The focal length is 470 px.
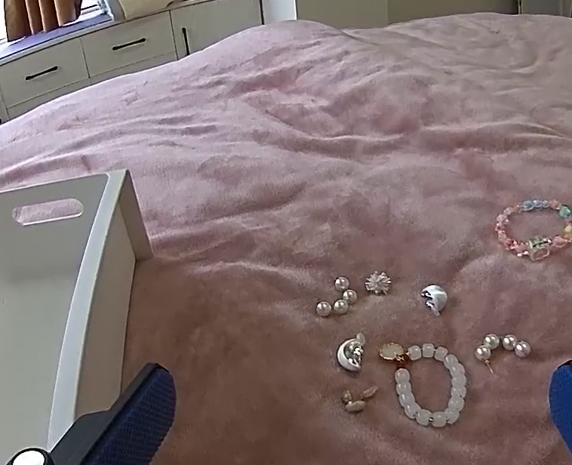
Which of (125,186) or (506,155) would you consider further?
(506,155)

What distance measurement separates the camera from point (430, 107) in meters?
0.543

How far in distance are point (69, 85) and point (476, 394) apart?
5.726 ft

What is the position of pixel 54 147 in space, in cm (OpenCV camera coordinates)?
(-36.6, -13.0, 65.4)

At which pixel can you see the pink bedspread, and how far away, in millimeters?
[429, 138], 515 millimeters

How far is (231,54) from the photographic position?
0.822 m

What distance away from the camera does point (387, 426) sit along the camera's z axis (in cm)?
27.8

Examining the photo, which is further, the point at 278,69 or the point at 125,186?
the point at 278,69

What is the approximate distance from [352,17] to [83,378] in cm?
161.0

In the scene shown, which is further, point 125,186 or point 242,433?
point 125,186

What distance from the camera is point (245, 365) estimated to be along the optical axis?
334 millimetres

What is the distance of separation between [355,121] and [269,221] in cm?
20.4

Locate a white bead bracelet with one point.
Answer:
[430, 393]

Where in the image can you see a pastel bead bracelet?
(536, 230)

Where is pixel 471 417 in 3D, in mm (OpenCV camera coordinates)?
(119, 124, 272)

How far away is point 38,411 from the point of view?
31.5 cm

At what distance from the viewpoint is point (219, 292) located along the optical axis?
15.63 inches

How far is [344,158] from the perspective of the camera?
0.541 metres

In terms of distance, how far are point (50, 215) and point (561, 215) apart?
20.18 inches

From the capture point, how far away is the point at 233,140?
0.609 meters
